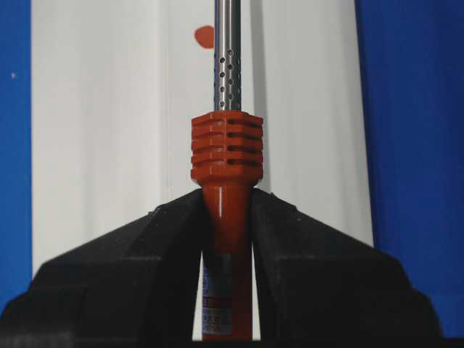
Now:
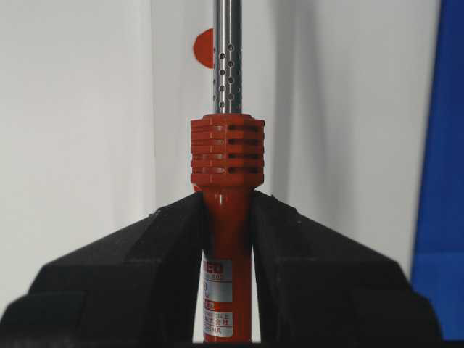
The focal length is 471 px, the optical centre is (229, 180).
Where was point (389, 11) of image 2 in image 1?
[349, 130]
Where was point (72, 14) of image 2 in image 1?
[135, 130]
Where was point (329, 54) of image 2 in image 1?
[310, 157]
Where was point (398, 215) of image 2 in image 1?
hidden
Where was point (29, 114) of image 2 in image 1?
[98, 197]
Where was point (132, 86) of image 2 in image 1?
[173, 177]
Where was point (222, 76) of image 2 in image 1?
moved
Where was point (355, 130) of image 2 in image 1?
[335, 212]
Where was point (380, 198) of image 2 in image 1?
hidden
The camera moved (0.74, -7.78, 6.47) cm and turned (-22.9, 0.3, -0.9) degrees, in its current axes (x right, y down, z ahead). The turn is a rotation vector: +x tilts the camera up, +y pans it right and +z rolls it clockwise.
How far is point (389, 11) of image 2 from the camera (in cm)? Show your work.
Match in image 1: (349, 130)
Lens distortion: small
Corrected for the turn = (349, 130) rotated by (22.9, -0.3, 0.9) degrees = (365, -78)
Shift in y = -78 − 11 = -89 px
Pixels from centre = -78 − 180 = -258 px
Depth = (focal length × move down − pixels from centre × move ahead) / shift = (471 × (-7.78) − (-258) × 6.47) / (-89) = (-3664.38 − (-1669.26)) / (-89) = -1995.12 / (-89) = 22.4 cm
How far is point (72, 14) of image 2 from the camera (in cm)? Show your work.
Match in image 1: (135, 130)
Lens distortion: small
Corrected for the turn = (135, 130) rotated by (22.9, -0.3, 0.9) degrees = (122, -83)
Shift in y = -83 − 14 = -97 px
Pixels from centre = -83 − 180 = -263 px
Depth = (focal length × move down − pixels from centre × move ahead) / shift = (471 × (-7.78) − (-263) × 6.47) / (-97) = (-3664.38 − (-1701.61)) / (-97) = -1962.77 / (-97) = 20.2 cm
